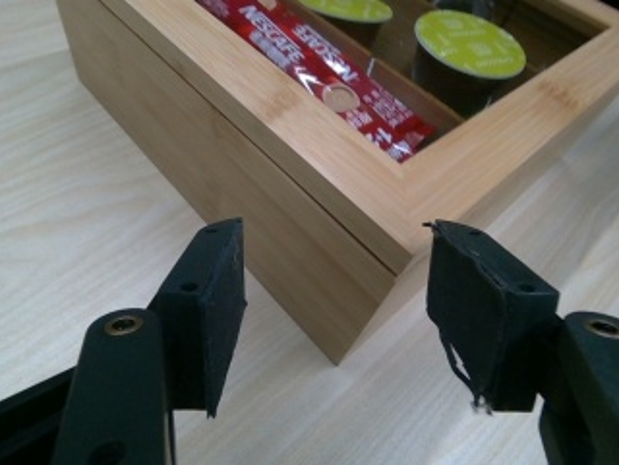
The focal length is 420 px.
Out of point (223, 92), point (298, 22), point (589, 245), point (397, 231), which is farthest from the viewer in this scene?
point (589, 245)

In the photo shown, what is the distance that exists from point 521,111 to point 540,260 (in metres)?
0.107

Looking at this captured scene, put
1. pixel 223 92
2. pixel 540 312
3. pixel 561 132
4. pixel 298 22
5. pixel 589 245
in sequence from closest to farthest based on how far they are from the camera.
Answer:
pixel 540 312 < pixel 223 92 < pixel 561 132 < pixel 298 22 < pixel 589 245

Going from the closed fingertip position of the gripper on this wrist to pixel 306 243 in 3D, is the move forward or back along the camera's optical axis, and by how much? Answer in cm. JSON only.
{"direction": "forward", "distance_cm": 3.4}

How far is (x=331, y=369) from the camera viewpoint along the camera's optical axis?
6.99 inches

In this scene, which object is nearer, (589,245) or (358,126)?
(358,126)

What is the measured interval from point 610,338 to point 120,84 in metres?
0.217

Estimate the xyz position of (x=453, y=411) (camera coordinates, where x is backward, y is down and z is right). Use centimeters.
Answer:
(-17.6, 7.5, 6.0)

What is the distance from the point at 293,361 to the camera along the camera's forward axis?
176 millimetres

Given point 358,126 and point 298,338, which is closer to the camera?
point 358,126

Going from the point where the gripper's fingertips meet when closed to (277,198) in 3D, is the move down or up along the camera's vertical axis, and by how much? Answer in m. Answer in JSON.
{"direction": "up", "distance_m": 0.019}

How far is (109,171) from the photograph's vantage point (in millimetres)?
218

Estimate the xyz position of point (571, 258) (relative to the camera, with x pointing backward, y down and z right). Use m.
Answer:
(-0.239, 0.015, 0.148)

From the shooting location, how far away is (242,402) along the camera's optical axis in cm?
16.3

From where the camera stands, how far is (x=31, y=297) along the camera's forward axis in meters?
0.173

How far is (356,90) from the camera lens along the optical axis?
0.179 m

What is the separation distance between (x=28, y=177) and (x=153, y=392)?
201 millimetres

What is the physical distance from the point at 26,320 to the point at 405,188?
0.513ft

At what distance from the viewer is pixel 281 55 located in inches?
6.77

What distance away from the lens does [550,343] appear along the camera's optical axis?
0.072m

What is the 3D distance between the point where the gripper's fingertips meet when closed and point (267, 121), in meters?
0.052

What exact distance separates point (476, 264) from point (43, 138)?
0.234m

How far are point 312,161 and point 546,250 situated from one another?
177mm

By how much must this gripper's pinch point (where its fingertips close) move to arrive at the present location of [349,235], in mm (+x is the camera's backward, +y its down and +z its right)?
(-14, -7, 4)

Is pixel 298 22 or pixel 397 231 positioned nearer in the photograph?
pixel 397 231

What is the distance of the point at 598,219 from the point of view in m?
0.261

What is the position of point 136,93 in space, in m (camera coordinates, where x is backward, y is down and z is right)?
(-0.197, -0.066, -0.082)
